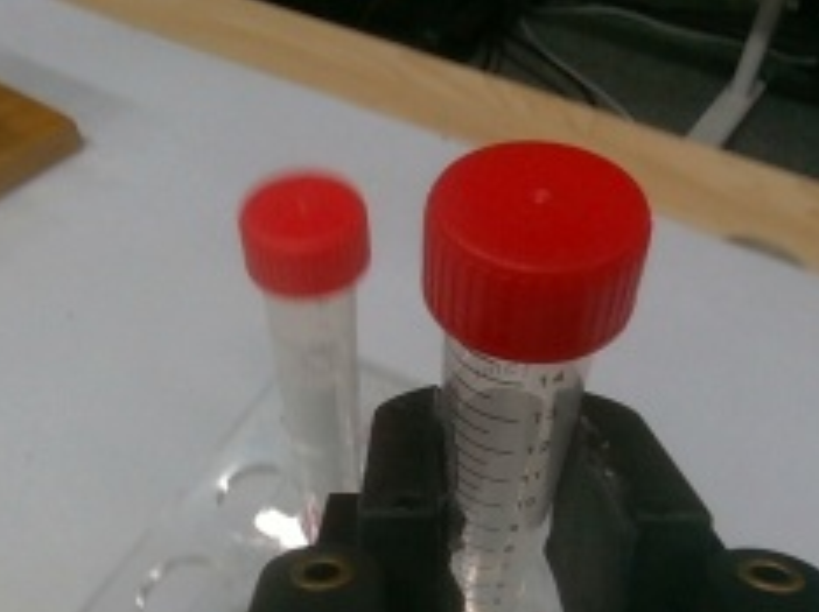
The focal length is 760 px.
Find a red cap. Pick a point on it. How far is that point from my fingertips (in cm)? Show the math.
Where the fingertips would meet: pixel (485, 474), depth: about 11.2 cm
Red cap: pixel (537, 211), depth: about 6.5 cm
Forward = object depth - fingertip depth = 6.5 - 11.2 = -4.7 cm
Right of the fingertips: about 0.1 cm
Down from the fingertips: about -2.6 cm
Total distance = sqrt(forward^2 + right^2 + down^2) = sqrt((-4.7)^2 + 0.1^2 + (-2.6)^2) = 5.4 cm
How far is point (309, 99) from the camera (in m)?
0.37
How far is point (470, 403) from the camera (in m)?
0.08
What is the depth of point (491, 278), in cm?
6.3
